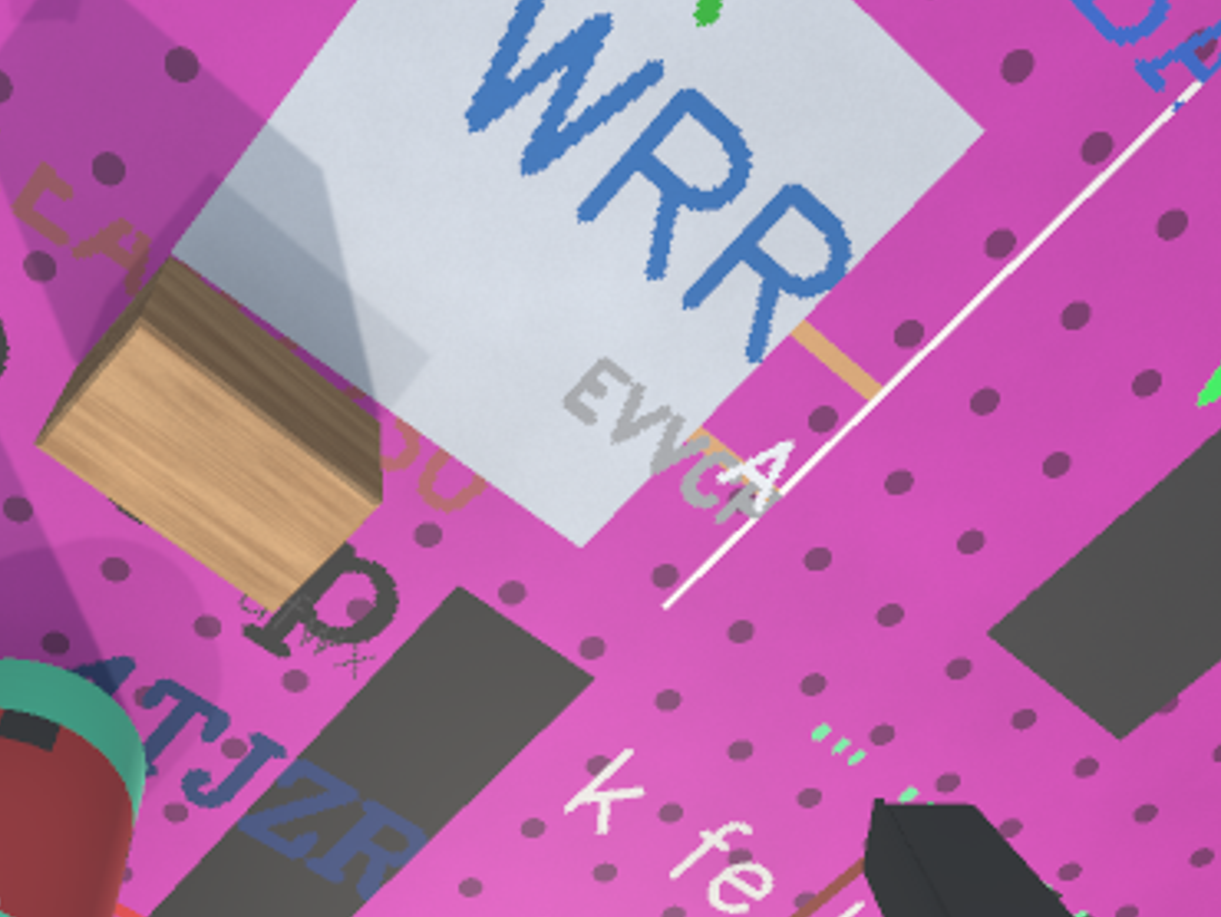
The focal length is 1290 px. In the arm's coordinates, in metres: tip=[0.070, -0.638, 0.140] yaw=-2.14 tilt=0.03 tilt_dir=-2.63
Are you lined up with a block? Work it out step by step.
Block: pixel (219, 437)
Where the gripper would land: (289, 342)
Gap right in the picture ≈ -0.008 m
Gap up in the picture ≈ -0.003 m
Picture right, in the arm's axes = (cos(yaw), sin(yaw)) = (cos(-2.14), sin(-2.14)) = (-0.539, -0.842)
Picture up, in the arm's axes = (-sin(yaw), cos(yaw)) = (0.842, -0.539)
Move = gap right × picture right + gap up × picture up = -0.008 × (-0.539, -0.842) + (-0.003) × (0.842, -0.539) = (0.002, 0.008) m
Goal = tip + move = (0.070, -0.638) + (0.002, 0.008) = (0.072, -0.630) m
Distance to move = √(0.002² + 0.008²) = 0.008 m
Lined up (within 0.02 m)? 0.008 < 0.02, so yes
